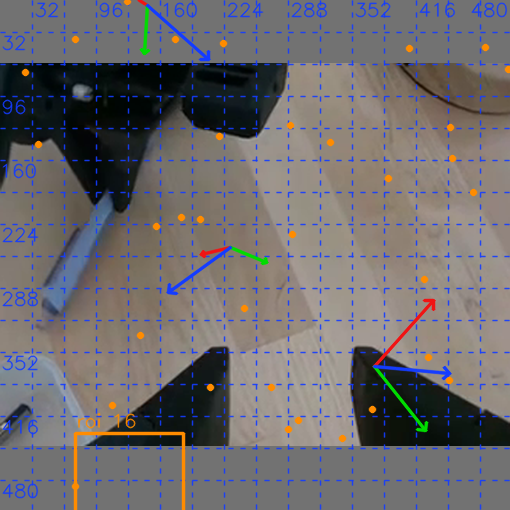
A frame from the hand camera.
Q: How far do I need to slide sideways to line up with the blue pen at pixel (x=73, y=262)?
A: 10.0 cm left
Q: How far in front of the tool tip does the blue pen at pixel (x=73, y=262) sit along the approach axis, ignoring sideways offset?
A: around 15.9 cm
